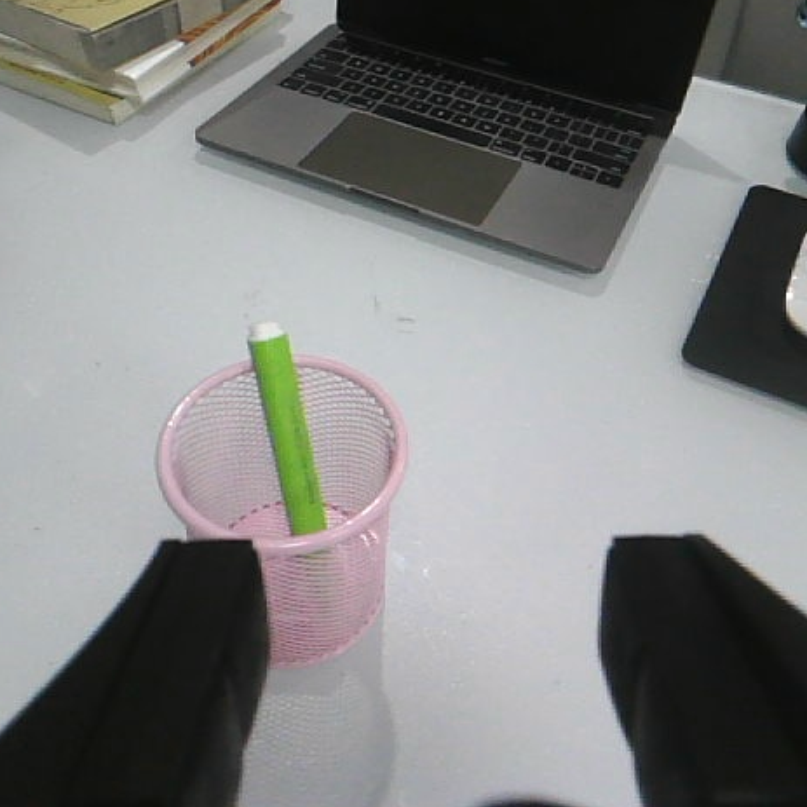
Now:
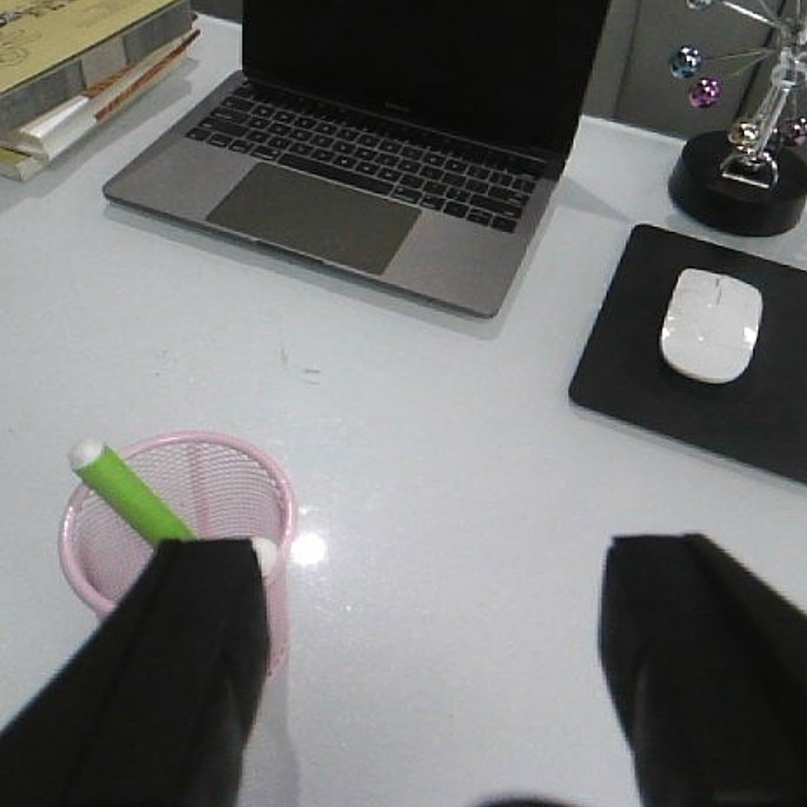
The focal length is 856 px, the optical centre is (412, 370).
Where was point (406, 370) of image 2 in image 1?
[505, 323]
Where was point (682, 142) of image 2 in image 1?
[800, 104]
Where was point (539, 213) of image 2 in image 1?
[647, 170]
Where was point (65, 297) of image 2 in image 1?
[155, 237]
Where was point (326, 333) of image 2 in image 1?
[421, 283]
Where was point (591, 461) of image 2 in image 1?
[707, 424]
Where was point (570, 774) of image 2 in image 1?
hidden
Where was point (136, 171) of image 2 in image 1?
[229, 117]
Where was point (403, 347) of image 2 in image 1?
[501, 300]
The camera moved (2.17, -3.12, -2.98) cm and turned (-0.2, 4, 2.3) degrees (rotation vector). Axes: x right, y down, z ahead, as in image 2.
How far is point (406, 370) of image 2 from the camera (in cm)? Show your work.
In image 1: (505, 323)
Lens distortion: small
With the camera's turn undone = (505, 323) rotated by (0.2, -4, -2.3) degrees = (443, 318)
Disparity in y = 318 - 370 = -52 px
Pixels from centre = 318 - 370 = -52 px
Depth = (focal length * move down - pixels from centre * move ahead) / disparity = (856 * (-3.12) - (-52) * (-2.98)) / (-52) = (-2670.72 - 154.96) / (-52) = -2825.68 / (-52) = 54.3 cm
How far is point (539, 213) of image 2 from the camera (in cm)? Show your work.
In image 1: (647, 170)
Lens distortion: small
With the camera's turn undone = (647, 170) rotated by (0.2, -4, -2.3) degrees = (576, 162)
Disparity in y = 162 - 213 = -51 px
Pixels from centre = 162 - 370 = -208 px
Depth = (focal length * move down - pixels from centre * move ahead) / disparity = (856 * (-3.12) - (-208) * (-2.98)) / (-51) = (-2670.72 - 619.84) / (-51) = -3290.56 / (-51) = 64.5 cm
